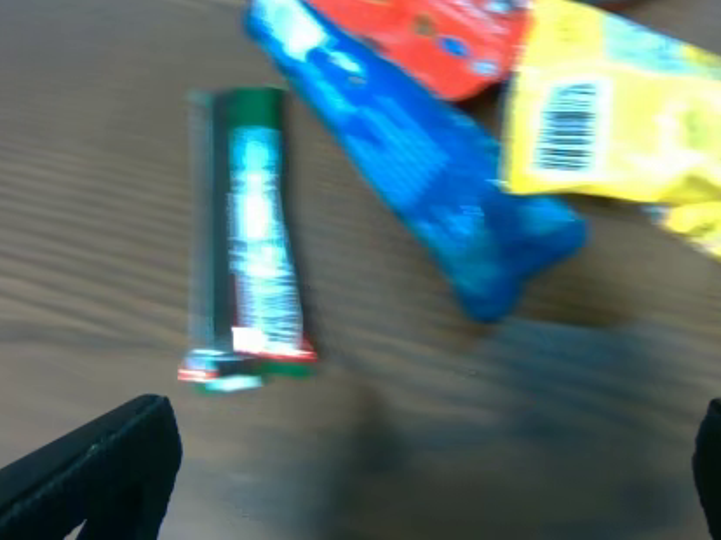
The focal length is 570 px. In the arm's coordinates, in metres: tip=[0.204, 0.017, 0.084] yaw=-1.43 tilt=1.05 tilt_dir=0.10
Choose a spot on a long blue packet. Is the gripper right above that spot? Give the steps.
Long blue packet: at (495, 236)
Where the gripper would land: (408, 508)
Error right in the image ≈ 0.027 m
Error up in the image ≈ 0.082 m
Image right, in the arm's axes = (cos(yaw), sin(yaw)) = (cos(-1.43), sin(-1.43)) = (0.140, -0.990)
Image up, in the arm's axes = (-sin(yaw), cos(yaw)) = (0.990, 0.140)
Move = error right × image right + error up × image up = 0.027 × (0.140, -0.990) + 0.082 × (0.990, 0.140) = (0.085, -0.015) m
Target = tip + move = (0.204, 0.017) + (0.085, -0.015) = (0.289, 0.002) m
Length of the move = √(0.085² + (-0.015)²) = 0.086 m
Lined up (within 0.02 m)? 0.086 ≥ 0.02, so no
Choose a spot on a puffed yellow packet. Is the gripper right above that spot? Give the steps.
Puffed yellow packet: at (650, 124)
Where the gripper would land: (408, 508)
Error right in the image ≈ 0.078 m
Error up in the image ≈ 0.113 m
Image right, in the arm's axes = (cos(yaw), sin(yaw)) = (cos(-1.43), sin(-1.43)) = (0.140, -0.990)
Image up, in the arm's axes = (-sin(yaw), cos(yaw)) = (0.990, 0.140)
Move = error right × image right + error up × image up = 0.078 × (0.140, -0.990) + 0.113 × (0.990, 0.140) = (0.123, -0.061) m
Target = tip + move = (0.204, 0.017) + (0.123, -0.061) = (0.327, -0.044) m
Length of the move = √(0.123² + (-0.061)²) = 0.137 m
Lined up (within 0.02 m)? 0.137 ≥ 0.02, so no
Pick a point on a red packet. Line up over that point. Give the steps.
Red packet: at (431, 0)
Where the gripper would land: (408, 508)
Error right in the image ≈ 0.003 m
Error up in the image ≈ 0.183 m
Image right, in the arm's axes = (cos(yaw), sin(yaw)) = (cos(-1.43), sin(-1.43)) = (0.140, -0.990)
Image up, in the arm's axes = (-sin(yaw), cos(yaw)) = (0.990, 0.140)
Move = error right × image right + error up × image up = 0.003 × (0.140, -0.990) + 0.183 × (0.990, 0.140) = (0.182, 0.023) m
Target = tip + move = (0.204, 0.017) + (0.182, 0.023) = (0.386, 0.040) m
Length of the move = √(0.182² + 0.023²) = 0.183 m
Lined up already (within 0.02 m)? 0.183 ≥ 0.02, so no
